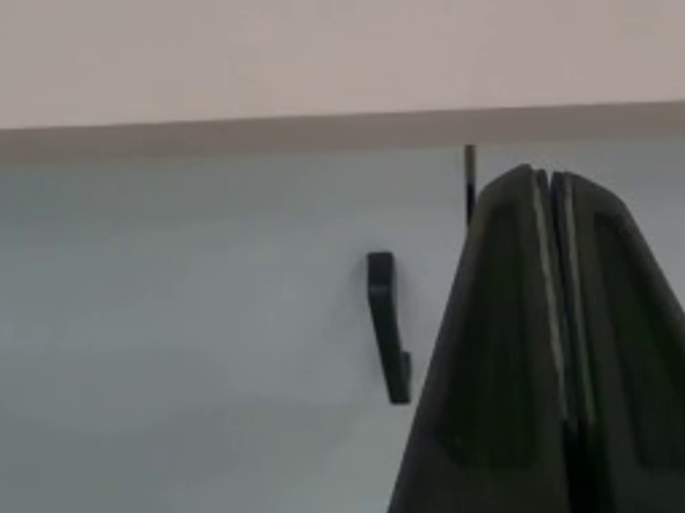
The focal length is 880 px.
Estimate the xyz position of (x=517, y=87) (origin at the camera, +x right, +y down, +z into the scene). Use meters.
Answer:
(0.062, -0.059, 0.302)

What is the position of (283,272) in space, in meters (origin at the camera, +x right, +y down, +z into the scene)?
(-0.024, 0.007, 0.401)

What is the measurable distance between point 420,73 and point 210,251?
13.3 centimetres

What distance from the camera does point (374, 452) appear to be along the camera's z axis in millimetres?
542

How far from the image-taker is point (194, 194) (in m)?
0.361

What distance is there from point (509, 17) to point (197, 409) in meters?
0.286

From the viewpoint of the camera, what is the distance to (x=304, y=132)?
31.9cm

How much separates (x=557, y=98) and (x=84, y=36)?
17.5cm

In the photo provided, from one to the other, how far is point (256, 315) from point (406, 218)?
0.098 meters

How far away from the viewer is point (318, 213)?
1.213 ft

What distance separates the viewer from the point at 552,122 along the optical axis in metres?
0.303

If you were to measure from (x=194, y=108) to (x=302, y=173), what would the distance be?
53 millimetres

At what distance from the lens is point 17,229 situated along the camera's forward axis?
14.88 inches

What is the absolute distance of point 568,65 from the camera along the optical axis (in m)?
0.304

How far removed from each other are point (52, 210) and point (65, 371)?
130 millimetres

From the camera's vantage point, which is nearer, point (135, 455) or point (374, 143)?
point (374, 143)

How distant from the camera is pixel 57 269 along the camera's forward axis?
40.3cm

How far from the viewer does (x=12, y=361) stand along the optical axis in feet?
1.516

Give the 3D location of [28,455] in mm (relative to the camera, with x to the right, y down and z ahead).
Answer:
(-177, 115, 544)
